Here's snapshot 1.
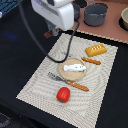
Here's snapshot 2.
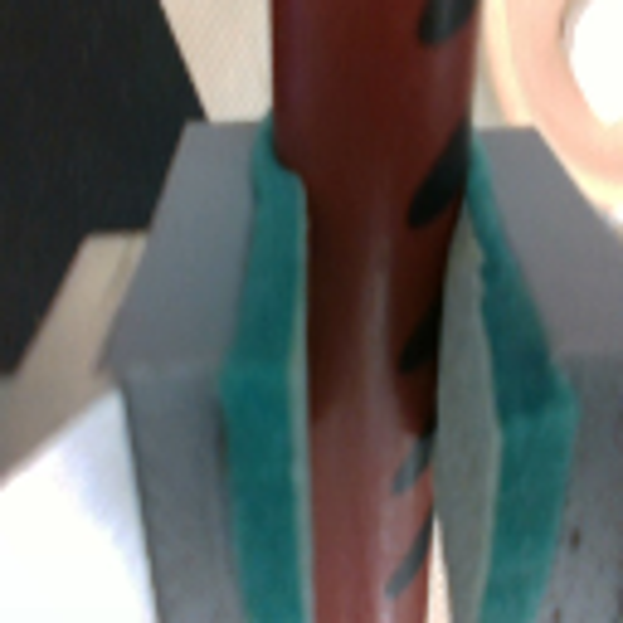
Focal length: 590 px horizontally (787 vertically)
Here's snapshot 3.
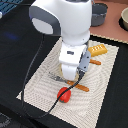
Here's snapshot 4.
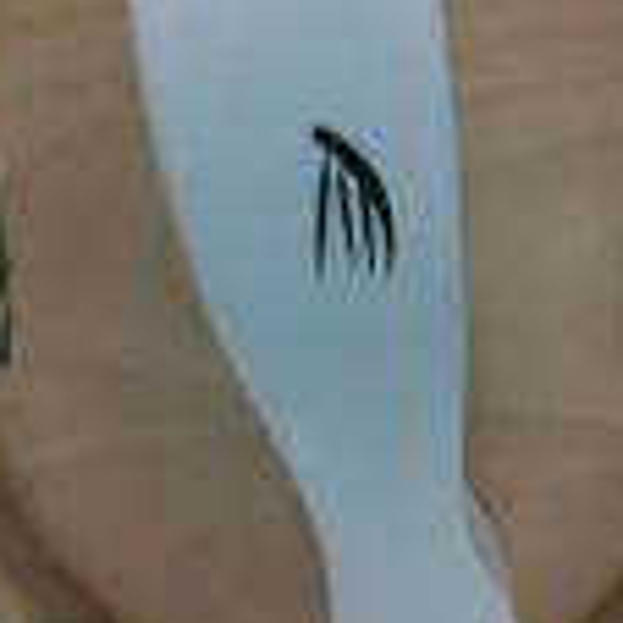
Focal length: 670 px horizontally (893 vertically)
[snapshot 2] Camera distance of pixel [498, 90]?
Approximately 18.6 centimetres.
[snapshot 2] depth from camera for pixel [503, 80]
Approximately 18.4 centimetres.
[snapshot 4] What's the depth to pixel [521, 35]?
Approximately 7.4 centimetres.
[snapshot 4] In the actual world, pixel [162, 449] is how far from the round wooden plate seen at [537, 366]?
Approximately 4.9 centimetres.
